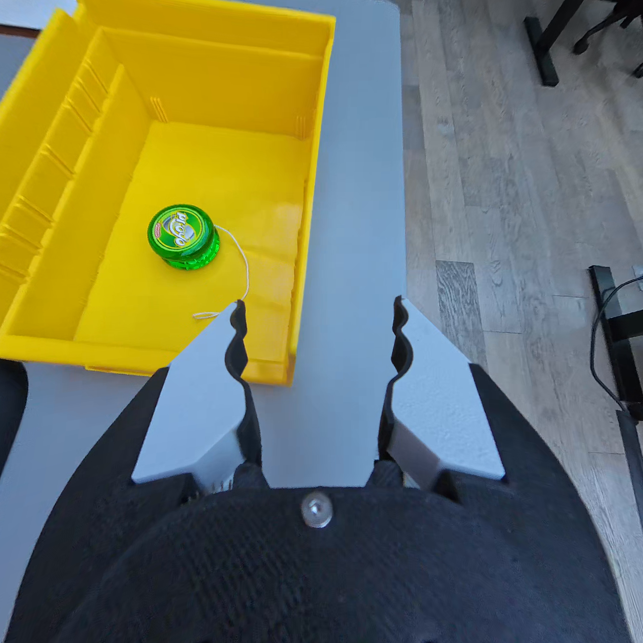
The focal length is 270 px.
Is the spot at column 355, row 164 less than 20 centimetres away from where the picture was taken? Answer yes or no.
no
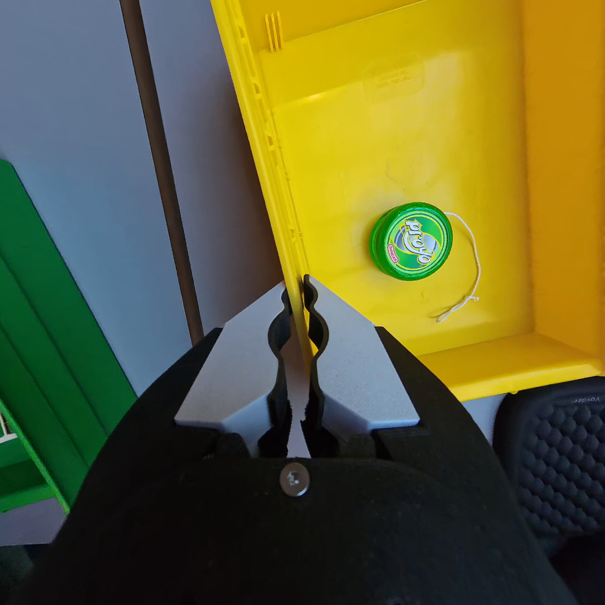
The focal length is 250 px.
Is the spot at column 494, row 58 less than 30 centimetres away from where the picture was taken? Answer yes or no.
yes
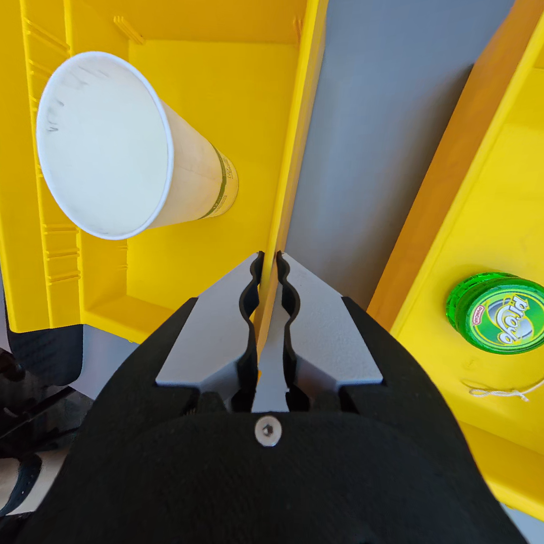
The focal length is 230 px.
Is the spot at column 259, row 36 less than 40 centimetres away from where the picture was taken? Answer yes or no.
yes
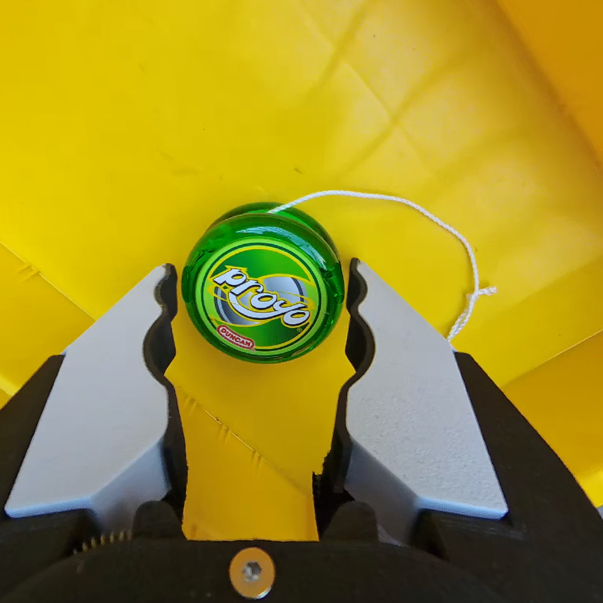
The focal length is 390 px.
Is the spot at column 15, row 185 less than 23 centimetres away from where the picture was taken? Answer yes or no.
yes
